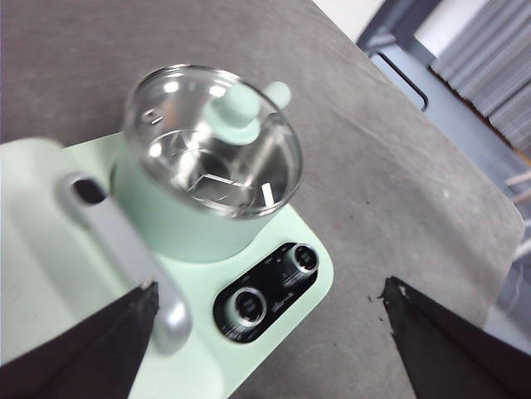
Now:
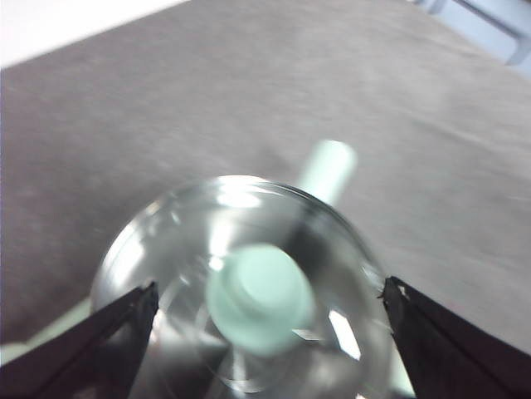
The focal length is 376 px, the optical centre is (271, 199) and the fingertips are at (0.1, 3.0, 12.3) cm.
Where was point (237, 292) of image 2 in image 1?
[227, 105]
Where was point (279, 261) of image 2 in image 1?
[253, 98]
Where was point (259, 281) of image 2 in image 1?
[242, 101]
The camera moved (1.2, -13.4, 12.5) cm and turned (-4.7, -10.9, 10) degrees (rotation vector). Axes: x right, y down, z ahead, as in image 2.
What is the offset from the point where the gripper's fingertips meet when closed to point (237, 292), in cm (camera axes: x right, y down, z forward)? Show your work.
Same point in image 1: (227, 105)
Lens distortion: small
Without the rotation = (227, 105) rotated by (4.7, 10.9, -10) degrees = (280, 76)
Disparity in y = 76 - 292 = -216 px
Pixels from centre = 76 - 199 = -123 px
Depth = (focal length * move down - pixels from centre * move ahead) / disparity = (376 * (-13.4) - (-123) * 12.5) / (-216) = (-5038.4 - (-1537.5)) / (-216) = -3500.9 / (-216) = 16.2 cm
Right of the camera = (x - centre x) * depth / focal length = (237 - 271) * 16.2 / 376 = -1.5 cm
Down from the camera = (y - centre y) * depth / focal length = (292 - 199) * 16.2 / 376 = 4.0 cm
Offset = (right, down, depth) - fingertips = (-1.5, 4.0, 16.2) - (0.1, 3.0, 12.3) = (-1.6, 1.0, 3.9) cm
Between the fingers? no
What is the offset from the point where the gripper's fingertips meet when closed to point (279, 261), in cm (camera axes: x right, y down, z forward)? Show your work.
Same point in image 1: (253, 98)
Lens distortion: small
Without the rotation = (253, 98) rotated by (4.7, 10.9, -10) degrees = (304, 62)
Disparity in y = 62 - 261 = -199 px
Pixels from centre = 62 - 199 = -137 px
Depth = (focal length * move down - pixels from centre * move ahead) / disparity = (376 * (-13.4) - (-137) * 12.5) / (-199) = (-5038.4 - (-1712.5)) / (-199) = -3325.9 / (-199) = 16.7 cm
Right of the camera = (x - centre x) * depth / focal length = (279 - 271) * 16.7 / 376 = 0.4 cm
Down from the camera = (y - centre y) * depth / focal length = (261 - 199) * 16.7 / 376 = 2.8 cm
Offset = (right, down, depth) - fingertips = (0.4, 2.8, 16.7) - (0.1, 3.0, 12.3) = (0.3, -0.2, 4.4) cm
Between the fingers? no
